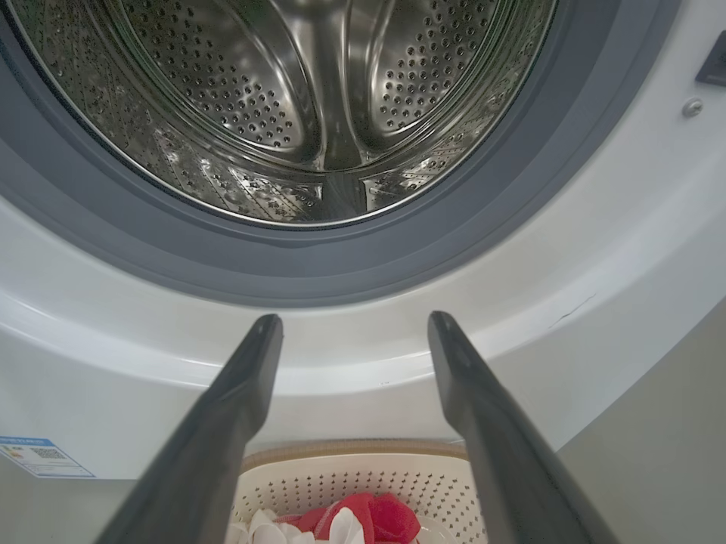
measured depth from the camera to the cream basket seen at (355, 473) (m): 0.382
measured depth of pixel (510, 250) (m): 0.286
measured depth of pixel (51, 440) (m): 0.335
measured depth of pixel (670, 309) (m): 0.287
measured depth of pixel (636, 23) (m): 0.184
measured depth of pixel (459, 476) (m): 0.389
